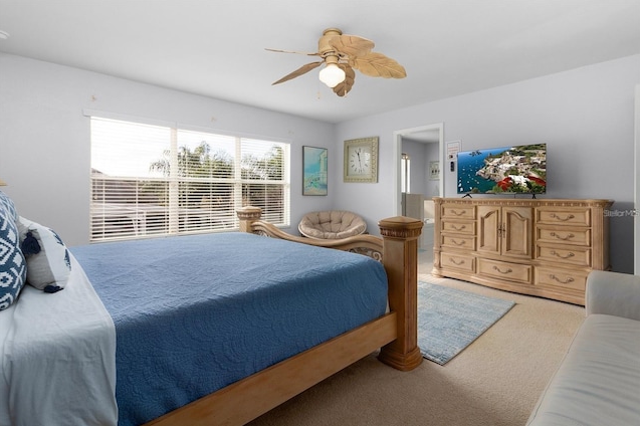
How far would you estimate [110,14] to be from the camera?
2.43 m

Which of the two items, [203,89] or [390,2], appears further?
[203,89]

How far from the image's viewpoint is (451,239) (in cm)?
410

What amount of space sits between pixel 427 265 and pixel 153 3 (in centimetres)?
451

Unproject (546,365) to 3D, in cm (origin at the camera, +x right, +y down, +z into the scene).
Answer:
(145, 97, 207)

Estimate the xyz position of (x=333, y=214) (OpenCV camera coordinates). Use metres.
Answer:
(0.24, 0.03, 5.88)

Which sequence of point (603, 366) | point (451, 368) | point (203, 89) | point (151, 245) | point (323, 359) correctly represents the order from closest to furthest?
1. point (603, 366)
2. point (323, 359)
3. point (451, 368)
4. point (151, 245)
5. point (203, 89)

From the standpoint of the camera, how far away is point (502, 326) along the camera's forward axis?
8.86 feet

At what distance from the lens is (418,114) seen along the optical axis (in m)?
4.87

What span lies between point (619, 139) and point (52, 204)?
5847mm

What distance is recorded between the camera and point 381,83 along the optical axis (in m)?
3.93

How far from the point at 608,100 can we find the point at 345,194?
374 centimetres

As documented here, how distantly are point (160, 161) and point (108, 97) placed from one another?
0.87 meters

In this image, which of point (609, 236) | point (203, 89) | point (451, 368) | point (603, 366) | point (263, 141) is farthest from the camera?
point (263, 141)

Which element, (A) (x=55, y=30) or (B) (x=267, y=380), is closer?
(B) (x=267, y=380)

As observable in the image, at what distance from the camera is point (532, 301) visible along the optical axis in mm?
3310

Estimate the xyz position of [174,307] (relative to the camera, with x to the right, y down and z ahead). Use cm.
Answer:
(-52, 34, 115)

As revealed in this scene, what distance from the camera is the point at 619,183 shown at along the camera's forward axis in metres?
3.28

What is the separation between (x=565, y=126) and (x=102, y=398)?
4515 millimetres

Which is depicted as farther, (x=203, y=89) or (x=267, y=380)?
(x=203, y=89)

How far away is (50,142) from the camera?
332 cm

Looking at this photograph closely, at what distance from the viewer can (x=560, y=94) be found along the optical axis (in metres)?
3.60

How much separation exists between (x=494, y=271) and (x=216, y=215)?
368cm
